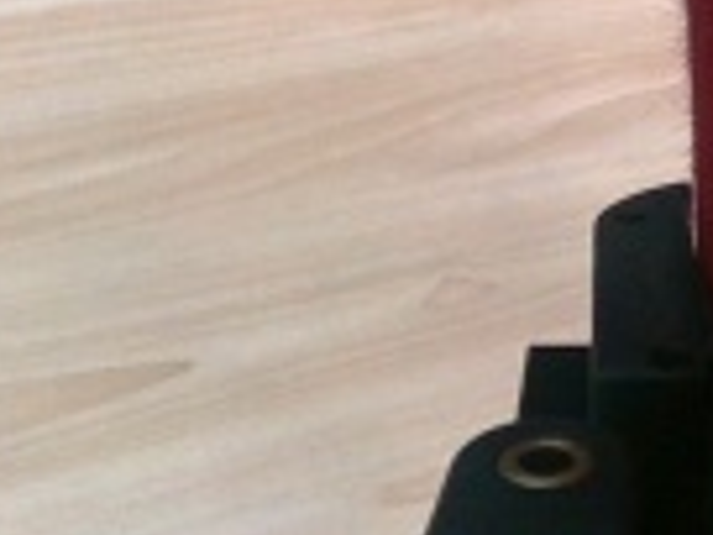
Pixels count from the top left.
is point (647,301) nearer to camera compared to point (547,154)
yes

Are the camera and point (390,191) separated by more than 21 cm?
yes

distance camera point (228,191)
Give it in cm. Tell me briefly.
Looking through the camera, point (228,191) is about 35.1 cm away.

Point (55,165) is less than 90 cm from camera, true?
yes

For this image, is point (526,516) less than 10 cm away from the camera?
yes

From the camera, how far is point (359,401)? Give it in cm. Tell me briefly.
The estimated depth of point (359,401) from the camera is 30.0 cm.

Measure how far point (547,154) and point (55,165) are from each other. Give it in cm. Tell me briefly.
In the real scene, point (547,154) and point (55,165) are separated by 14.6 cm, point to point.

